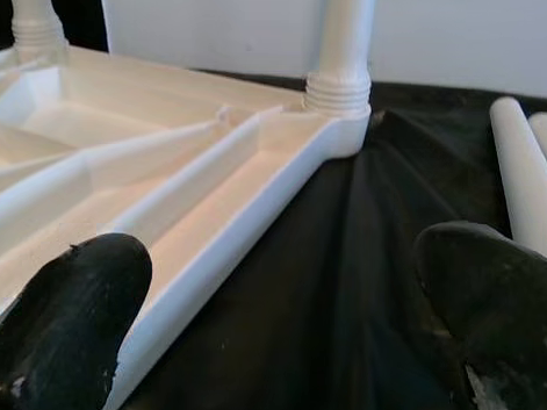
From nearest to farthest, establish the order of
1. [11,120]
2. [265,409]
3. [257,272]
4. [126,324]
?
[126,324] < [265,409] < [257,272] < [11,120]

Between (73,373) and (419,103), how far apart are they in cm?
40.6

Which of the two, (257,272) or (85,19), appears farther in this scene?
(85,19)

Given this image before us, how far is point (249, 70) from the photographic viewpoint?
52.5cm

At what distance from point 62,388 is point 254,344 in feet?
0.415

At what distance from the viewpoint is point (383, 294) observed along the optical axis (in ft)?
0.693

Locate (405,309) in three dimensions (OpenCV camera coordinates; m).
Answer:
(0.056, 0.044, 0.204)

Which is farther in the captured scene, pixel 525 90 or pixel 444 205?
pixel 525 90

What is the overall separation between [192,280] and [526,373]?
13.5 cm

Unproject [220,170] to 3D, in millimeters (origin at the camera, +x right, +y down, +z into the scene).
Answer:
(-32, -21, 276)

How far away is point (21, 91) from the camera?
1.173 ft

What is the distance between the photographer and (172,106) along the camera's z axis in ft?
1.100

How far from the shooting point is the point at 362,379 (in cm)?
17.1

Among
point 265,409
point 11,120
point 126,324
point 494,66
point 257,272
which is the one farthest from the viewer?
point 494,66

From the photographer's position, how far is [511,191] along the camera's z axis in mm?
274

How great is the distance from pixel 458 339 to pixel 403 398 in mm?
89

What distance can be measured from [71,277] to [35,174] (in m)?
0.204

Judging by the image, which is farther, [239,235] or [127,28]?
[127,28]

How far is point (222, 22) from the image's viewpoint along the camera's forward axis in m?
0.511

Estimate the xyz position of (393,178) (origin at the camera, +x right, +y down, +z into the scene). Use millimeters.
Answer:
(77, -17, 309)

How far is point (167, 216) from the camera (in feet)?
0.779

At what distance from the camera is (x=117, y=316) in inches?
3.19
